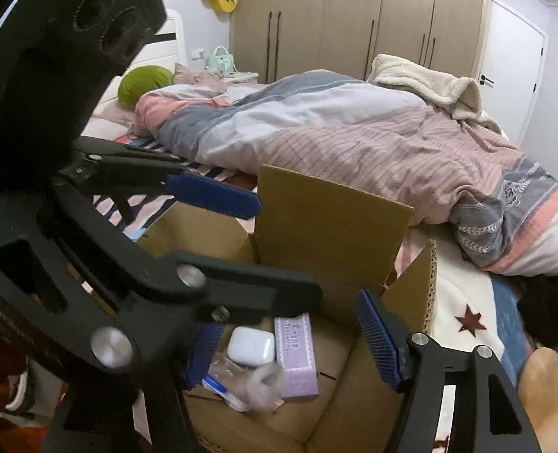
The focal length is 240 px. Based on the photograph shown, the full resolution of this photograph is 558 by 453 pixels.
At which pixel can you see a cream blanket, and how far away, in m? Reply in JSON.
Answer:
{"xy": [428, 79], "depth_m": 0.547}

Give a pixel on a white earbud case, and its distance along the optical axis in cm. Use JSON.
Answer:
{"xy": [251, 346], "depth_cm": 22.7}

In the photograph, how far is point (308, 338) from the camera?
8.81 inches

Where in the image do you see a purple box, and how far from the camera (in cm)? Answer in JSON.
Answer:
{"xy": [295, 356], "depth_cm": 21.1}

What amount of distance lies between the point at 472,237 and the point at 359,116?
36.7 cm

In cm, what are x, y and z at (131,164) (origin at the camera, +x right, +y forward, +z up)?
(-7.4, 10.1, 3.1)

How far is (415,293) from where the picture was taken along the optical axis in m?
0.117

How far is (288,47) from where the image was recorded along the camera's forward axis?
5.306 feet

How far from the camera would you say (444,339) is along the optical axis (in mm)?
240

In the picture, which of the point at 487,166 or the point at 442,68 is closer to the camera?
the point at 487,166

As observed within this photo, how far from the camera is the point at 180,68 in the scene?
731 mm

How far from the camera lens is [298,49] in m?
1.601

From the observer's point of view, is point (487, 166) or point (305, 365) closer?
point (305, 365)

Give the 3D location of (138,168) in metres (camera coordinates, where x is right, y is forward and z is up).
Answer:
(-0.072, 0.105, 0.029)

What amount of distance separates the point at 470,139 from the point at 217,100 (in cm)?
77.1

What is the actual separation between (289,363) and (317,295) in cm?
16.2

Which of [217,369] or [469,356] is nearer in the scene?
[469,356]

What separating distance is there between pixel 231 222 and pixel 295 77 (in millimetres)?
594

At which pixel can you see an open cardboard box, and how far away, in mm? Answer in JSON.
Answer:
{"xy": [330, 219], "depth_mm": 188}

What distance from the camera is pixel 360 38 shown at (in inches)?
53.43

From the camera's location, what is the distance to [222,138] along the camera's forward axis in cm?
48.1
